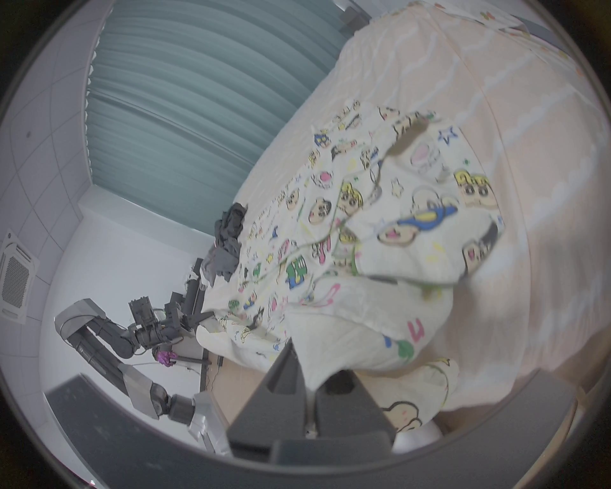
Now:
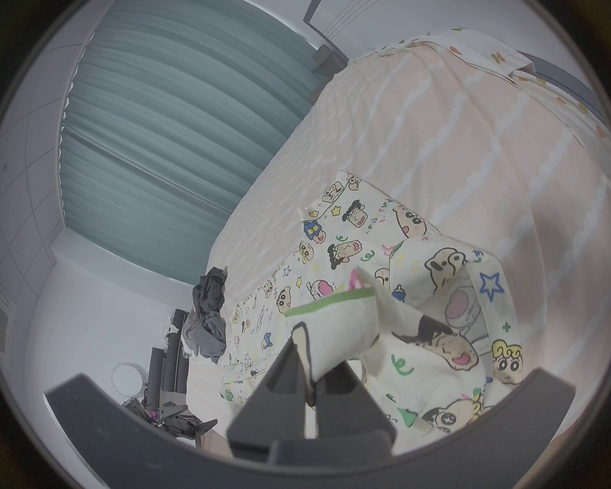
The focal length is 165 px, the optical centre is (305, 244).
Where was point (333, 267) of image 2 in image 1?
[333, 159]
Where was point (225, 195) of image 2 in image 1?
[249, 148]
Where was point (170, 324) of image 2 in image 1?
[191, 271]
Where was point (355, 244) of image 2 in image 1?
[352, 142]
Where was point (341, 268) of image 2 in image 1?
[339, 157]
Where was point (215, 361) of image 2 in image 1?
[228, 278]
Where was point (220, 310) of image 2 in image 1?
[237, 237]
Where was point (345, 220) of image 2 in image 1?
[347, 128]
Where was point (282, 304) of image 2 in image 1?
[290, 202]
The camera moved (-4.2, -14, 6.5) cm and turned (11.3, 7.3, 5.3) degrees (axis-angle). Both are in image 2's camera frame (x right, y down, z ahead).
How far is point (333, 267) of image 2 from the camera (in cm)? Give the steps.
Same point in image 1: (333, 159)
Lens distortion: too large to triangulate
Depth by eye ≈ 25.8 cm
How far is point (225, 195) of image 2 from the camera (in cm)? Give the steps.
Same point in image 1: (249, 148)
Lens distortion: too large to triangulate
Depth by eye ≈ 153.2 cm
